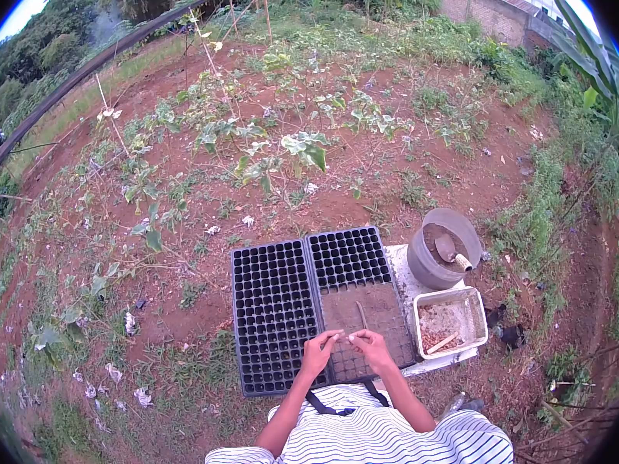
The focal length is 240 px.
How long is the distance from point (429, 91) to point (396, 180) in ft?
7.15

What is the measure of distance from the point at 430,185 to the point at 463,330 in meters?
1.57

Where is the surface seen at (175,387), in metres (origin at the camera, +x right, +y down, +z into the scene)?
(-0.916, 1.077, 1.179)

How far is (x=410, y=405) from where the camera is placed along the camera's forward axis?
0.38 metres

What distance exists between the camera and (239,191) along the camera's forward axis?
6.590 ft

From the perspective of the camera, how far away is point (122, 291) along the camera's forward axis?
1.59 metres

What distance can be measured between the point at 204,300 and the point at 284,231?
75.0 cm

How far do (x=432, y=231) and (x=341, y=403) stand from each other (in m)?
0.65

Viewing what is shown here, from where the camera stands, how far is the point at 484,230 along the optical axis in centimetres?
167.7

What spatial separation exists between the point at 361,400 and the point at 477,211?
213.3 centimetres

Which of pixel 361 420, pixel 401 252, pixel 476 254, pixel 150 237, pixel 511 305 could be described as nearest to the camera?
pixel 361 420

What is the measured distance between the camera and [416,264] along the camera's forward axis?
2.470ft

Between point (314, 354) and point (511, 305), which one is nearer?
point (314, 354)

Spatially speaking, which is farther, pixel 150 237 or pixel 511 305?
pixel 511 305

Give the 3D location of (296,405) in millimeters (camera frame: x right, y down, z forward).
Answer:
(-26, 394, 433)

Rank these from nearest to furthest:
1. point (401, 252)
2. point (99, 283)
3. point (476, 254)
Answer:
point (99, 283), point (476, 254), point (401, 252)

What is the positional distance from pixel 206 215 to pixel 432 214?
1731 millimetres

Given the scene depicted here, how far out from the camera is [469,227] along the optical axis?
0.70 m

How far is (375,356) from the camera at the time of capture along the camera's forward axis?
19.02 inches

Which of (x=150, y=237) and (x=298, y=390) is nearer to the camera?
(x=298, y=390)

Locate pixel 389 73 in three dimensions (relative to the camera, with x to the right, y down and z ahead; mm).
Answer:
(1343, -2624, 3139)

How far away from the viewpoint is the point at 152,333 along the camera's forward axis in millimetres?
1319

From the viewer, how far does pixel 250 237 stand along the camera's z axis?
1756 mm
